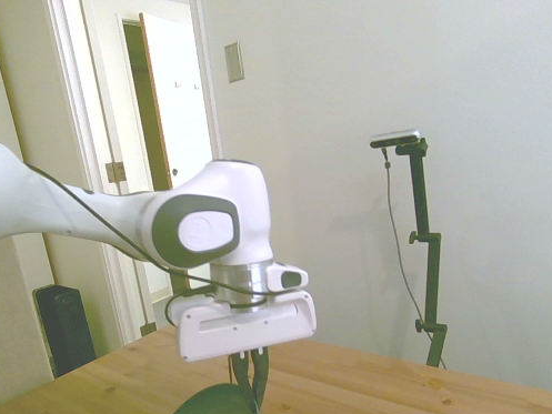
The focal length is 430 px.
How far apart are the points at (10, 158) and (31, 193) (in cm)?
4.7
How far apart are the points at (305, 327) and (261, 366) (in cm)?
8.4
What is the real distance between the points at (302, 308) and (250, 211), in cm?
16.5
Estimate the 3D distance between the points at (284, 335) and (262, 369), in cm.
5.8
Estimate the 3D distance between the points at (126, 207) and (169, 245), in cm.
12.5
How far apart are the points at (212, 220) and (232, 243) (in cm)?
3.9
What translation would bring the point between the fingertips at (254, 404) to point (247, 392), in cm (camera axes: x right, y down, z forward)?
-1.1, -2.3, -1.9
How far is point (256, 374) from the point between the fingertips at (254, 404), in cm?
5.2
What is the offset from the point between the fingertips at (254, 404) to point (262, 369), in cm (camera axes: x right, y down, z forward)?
1.1, -5.6, -1.7
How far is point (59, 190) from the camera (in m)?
0.514
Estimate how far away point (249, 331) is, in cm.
59.5
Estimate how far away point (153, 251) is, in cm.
50.3
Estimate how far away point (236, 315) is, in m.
0.589
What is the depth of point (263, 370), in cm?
61.9
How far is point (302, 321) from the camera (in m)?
0.620
